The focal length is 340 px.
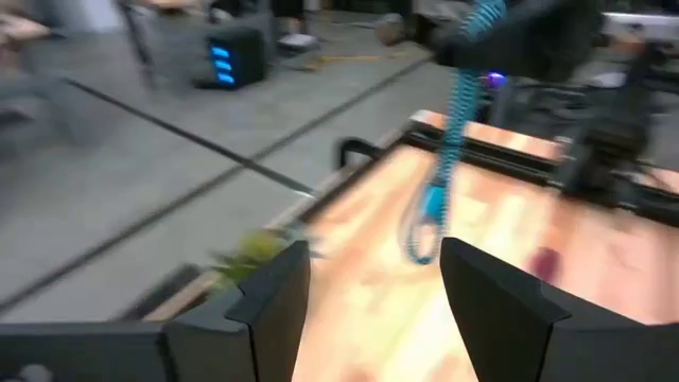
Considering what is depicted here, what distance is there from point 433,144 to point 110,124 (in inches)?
116.28

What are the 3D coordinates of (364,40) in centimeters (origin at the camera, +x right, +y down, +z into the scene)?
(28.1, -202.1, 451.2)

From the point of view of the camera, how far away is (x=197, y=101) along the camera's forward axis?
3.115 metres

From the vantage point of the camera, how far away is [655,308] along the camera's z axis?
1.408 ft

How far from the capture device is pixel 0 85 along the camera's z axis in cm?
208.9

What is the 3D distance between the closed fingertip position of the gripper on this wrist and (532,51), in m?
0.145

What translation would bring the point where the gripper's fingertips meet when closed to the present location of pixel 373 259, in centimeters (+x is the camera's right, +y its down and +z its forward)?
(3.6, 7.7, 39.8)

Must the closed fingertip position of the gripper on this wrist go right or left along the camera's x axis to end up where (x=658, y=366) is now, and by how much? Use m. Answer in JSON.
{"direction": "right", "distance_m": 0.027}

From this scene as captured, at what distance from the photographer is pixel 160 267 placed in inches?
62.27

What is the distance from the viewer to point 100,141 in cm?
257.2

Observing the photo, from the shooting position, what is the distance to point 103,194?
2.041m

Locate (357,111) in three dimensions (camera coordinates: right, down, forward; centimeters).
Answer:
(11.6, -68.4, 285.9)

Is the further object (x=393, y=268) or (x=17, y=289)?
(x=17, y=289)

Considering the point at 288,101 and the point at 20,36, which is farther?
the point at 288,101

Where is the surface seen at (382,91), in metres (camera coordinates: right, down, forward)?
(0.368, -0.956, 3.207)

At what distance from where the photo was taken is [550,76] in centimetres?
19.0

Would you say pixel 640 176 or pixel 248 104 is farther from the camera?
pixel 248 104

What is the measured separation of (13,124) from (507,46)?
10.423ft

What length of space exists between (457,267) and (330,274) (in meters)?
0.410

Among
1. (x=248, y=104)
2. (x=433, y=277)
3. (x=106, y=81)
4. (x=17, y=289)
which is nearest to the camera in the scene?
(x=433, y=277)

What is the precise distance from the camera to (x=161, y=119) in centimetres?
285.4

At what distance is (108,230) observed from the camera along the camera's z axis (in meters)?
1.795

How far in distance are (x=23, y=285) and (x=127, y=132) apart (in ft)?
4.867

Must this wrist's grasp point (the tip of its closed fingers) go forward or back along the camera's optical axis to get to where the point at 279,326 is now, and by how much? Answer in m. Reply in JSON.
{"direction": "back", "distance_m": 0.037}

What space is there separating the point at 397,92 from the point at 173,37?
6.683ft

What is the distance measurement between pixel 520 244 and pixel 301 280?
0.518 meters

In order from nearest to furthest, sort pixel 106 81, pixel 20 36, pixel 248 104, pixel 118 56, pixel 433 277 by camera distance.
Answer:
1. pixel 433 277
2. pixel 20 36
3. pixel 248 104
4. pixel 106 81
5. pixel 118 56
